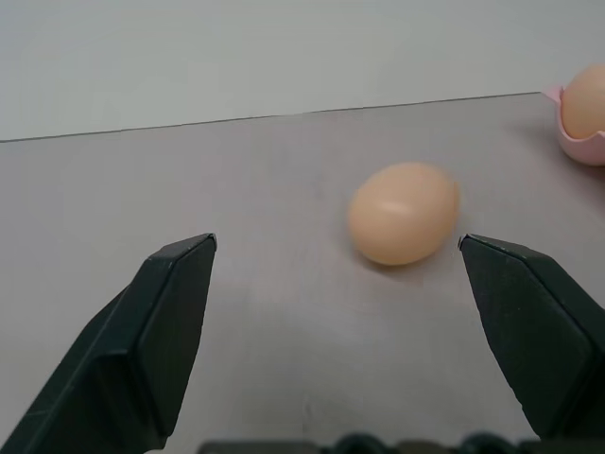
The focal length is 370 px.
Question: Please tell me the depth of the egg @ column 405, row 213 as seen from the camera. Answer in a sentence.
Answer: The photo places the egg @ column 405, row 213 at a depth of 5.4 inches.

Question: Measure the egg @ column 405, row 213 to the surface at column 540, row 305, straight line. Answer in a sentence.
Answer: Between the egg @ column 405, row 213 and the surface at column 540, row 305, the distance is 2.8 inches.

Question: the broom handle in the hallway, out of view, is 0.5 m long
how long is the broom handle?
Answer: the broom handle is 0.5 m long.

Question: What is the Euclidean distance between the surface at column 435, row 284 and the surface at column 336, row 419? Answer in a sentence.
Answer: The surface at column 435, row 284 and the surface at column 336, row 419 sit about 2.6 inches from each other.

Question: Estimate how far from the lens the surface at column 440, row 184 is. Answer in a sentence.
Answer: The photo places the surface at column 440, row 184 at a depth of 5.6 inches.

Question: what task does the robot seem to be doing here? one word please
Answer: grasping

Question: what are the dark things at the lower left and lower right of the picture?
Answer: gripper fingers

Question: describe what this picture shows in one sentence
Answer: a dark two-fingered gripper is open over a plain grey surface with a brown egg ahead of it and another egg in a pink holder at the right edge.

